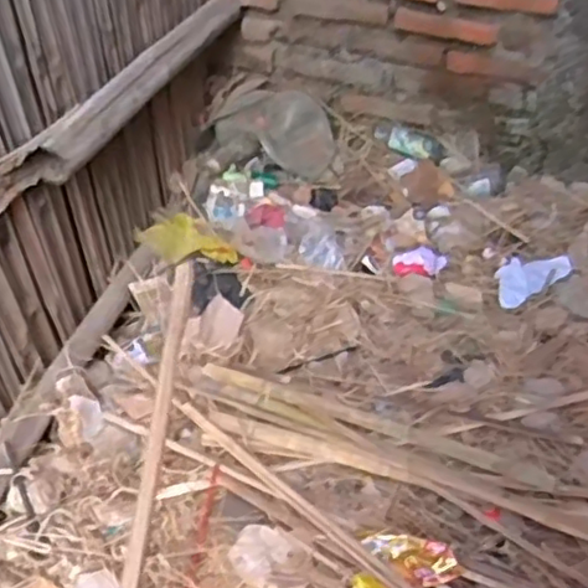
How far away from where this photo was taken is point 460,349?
1239 mm

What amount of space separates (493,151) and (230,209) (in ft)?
2.018

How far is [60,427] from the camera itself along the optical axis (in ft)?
3.510

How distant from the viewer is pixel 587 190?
1.593 m

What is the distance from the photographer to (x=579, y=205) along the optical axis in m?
1.542

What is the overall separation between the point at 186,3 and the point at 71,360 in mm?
755

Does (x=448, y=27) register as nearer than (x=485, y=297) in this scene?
No

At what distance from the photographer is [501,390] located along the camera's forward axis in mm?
1147

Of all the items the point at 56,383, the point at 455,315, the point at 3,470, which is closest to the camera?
the point at 3,470

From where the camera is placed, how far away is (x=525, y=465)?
1036 mm

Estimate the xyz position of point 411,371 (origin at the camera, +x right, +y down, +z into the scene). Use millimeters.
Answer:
(196, 130, 1216)

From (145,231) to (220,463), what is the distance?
0.545 meters

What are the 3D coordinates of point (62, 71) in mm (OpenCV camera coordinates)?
(-329, -315, 1161)

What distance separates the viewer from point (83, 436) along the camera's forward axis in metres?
1.080

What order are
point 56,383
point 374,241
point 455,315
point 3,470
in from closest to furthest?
1. point 3,470
2. point 56,383
3. point 455,315
4. point 374,241

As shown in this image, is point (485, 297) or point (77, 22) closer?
point (77, 22)

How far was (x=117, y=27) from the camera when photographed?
130.1cm

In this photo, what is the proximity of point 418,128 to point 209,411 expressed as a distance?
90.3 cm

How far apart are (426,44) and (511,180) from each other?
345 millimetres

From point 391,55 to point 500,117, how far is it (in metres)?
0.271

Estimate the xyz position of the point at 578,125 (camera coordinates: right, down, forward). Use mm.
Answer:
(619, -361, 1613)

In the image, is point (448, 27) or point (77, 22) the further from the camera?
point (448, 27)

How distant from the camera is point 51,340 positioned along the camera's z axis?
1.186 meters
